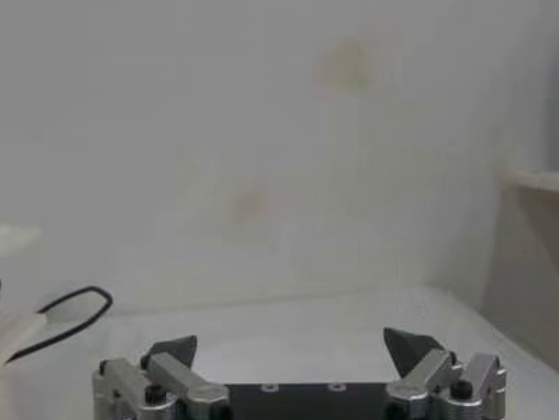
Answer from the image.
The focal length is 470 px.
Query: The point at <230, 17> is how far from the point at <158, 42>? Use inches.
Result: About 3.9 inches.
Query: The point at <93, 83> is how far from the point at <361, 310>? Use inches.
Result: About 18.3 inches.
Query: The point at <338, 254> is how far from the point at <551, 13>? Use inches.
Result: About 18.0 inches.
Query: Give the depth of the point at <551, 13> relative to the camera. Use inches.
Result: The point at <551, 13> sits about 26.6 inches away.
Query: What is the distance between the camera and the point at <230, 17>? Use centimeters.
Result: 62.0 centimeters.
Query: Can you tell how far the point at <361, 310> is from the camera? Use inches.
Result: Somewhere near 24.5 inches.
